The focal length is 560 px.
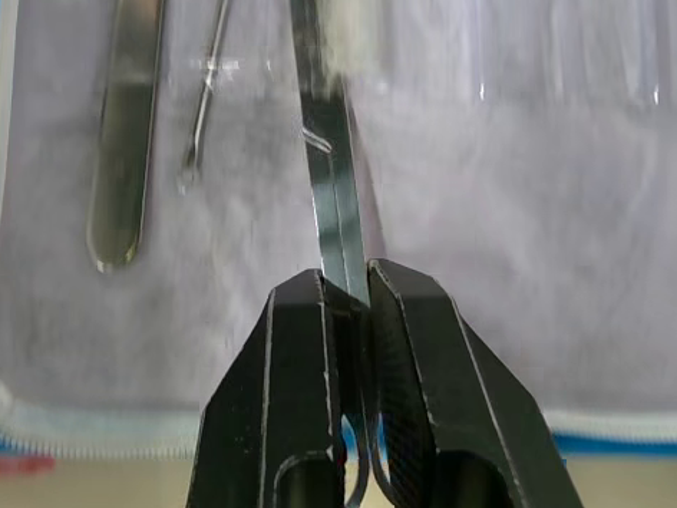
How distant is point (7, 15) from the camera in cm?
11.5

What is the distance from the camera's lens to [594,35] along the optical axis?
0.135 meters

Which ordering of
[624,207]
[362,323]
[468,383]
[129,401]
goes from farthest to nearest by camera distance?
[624,207] → [129,401] → [362,323] → [468,383]

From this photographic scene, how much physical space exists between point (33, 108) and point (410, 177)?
8.3cm

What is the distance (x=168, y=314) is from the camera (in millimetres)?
117

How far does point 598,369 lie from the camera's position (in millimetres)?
131

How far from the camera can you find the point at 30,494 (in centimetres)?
11.4

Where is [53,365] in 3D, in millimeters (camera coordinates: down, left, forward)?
(23, 59, 113)

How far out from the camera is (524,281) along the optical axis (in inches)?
5.16

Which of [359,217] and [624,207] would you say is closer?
[359,217]

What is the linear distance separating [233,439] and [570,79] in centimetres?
11.6

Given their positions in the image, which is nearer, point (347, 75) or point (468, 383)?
point (468, 383)

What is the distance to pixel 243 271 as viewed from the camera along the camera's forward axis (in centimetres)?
11.8

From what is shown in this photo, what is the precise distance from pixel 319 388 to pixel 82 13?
10.2cm

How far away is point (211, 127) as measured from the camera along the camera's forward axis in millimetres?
120

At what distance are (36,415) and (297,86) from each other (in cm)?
8.9

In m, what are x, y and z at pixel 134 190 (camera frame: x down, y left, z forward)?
(-0.014, 0.044, 0.118)
